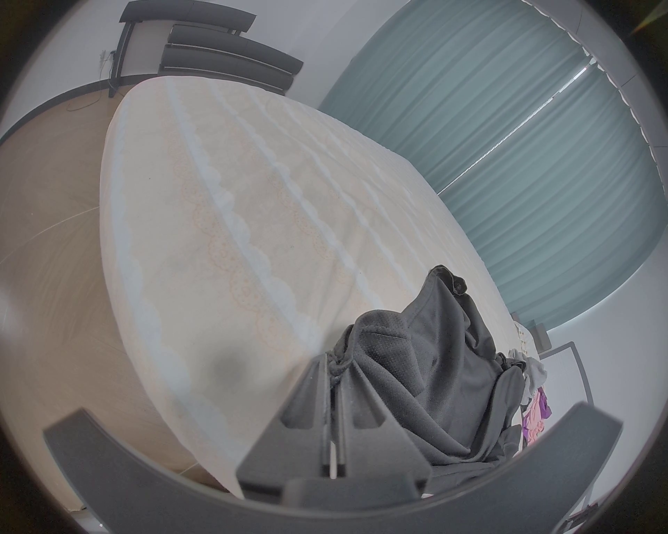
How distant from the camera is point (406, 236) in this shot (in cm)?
28.4

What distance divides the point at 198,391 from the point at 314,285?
98 millimetres

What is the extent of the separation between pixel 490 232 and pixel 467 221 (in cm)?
21.9

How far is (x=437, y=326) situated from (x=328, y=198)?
205 millimetres

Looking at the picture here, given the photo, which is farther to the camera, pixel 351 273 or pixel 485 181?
pixel 485 181

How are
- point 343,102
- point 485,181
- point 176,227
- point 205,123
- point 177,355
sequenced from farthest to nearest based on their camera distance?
1. point 343,102
2. point 485,181
3. point 205,123
4. point 176,227
5. point 177,355

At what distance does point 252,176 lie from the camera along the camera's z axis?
14.8cm

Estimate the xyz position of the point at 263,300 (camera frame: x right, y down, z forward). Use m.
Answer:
(-0.043, 0.021, 0.106)

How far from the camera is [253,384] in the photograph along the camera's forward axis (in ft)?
0.262

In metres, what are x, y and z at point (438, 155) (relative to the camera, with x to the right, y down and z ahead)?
(0.880, -0.930, 1.222)

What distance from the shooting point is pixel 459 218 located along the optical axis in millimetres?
1307

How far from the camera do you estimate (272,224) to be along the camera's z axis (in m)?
0.137

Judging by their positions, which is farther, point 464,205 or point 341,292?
point 464,205

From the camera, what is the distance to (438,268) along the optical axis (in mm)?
274

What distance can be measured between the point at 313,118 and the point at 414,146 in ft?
4.601

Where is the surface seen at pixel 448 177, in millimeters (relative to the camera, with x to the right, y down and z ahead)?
(958, -740, 1243)

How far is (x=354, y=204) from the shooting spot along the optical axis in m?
0.229

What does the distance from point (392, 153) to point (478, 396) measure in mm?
1059

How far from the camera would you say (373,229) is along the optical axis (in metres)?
0.226

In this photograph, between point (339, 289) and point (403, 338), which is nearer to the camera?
point (403, 338)

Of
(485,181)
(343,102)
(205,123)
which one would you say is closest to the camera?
(205,123)

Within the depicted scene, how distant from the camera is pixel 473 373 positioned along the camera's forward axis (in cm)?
20.7

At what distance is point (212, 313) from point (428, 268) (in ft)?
0.976
